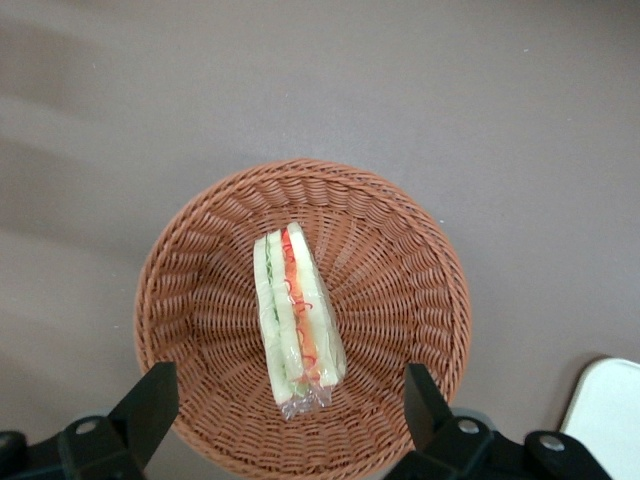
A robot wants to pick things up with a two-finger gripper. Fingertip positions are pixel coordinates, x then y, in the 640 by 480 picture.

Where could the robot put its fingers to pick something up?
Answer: [[243, 330], [342, 293]]

